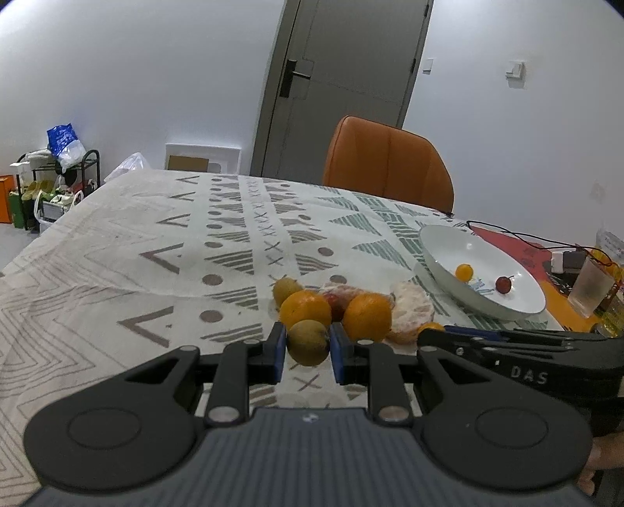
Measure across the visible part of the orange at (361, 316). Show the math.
Physical size ≈ 3.8 cm
Edges: (343, 316), (391, 317)
Size in pixels = √((391 - 343)² + (317 - 316)²) = 48 px
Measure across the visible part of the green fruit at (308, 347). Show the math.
Physical size ≈ 2.2 cm
Edges: (308, 319), (308, 366)
Size in pixels = 366 - 319 = 47 px
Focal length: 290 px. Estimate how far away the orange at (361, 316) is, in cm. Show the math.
Distance from the camera = focal length × physical size / size in pixels = 290 × 3.8 / 48 = 23.0 cm
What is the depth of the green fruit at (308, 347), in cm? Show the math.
Distance from the camera = focal length × physical size / size in pixels = 290 × 2.2 / 47 = 13.6 cm
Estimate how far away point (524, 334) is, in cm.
17.1
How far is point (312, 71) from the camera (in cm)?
143.1
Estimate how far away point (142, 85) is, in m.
1.256
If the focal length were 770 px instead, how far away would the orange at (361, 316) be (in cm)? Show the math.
Distance from the camera = focal length × physical size / size in pixels = 770 × 3.8 / 48 = 61.0 cm
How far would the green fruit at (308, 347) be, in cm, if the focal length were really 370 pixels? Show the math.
Distance from the camera = focal length × physical size / size in pixels = 370 × 2.2 / 47 = 17.3 cm
